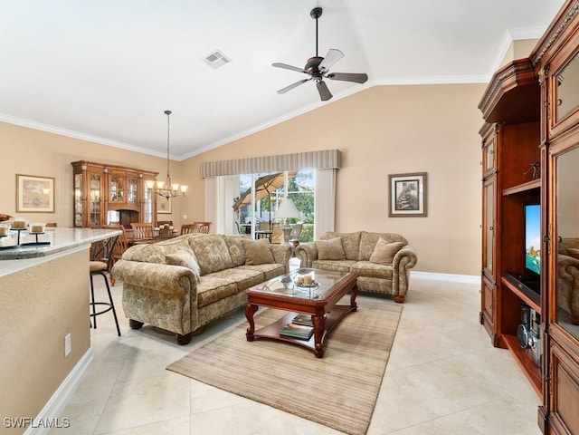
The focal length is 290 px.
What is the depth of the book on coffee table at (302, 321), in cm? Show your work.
Opposite edges: (291, 320), (313, 322)
Physical size ≈ 21.0 cm
Apparent size = √((313 - 291)² + (322 - 320)²) = 22 px
Depth = focal length · physical size / apparent size = 290 · 21.0 / 22 = 276.8 cm
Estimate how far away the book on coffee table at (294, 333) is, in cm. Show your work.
Opposite edges: (280, 330), (313, 334)
Physical size ≈ 29.5 cm
Apparent size = √((313 - 280)² + (334 - 330)²) = 33 px
Depth = focal length · physical size / apparent size = 290 · 29.5 / 33 = 259.2 cm
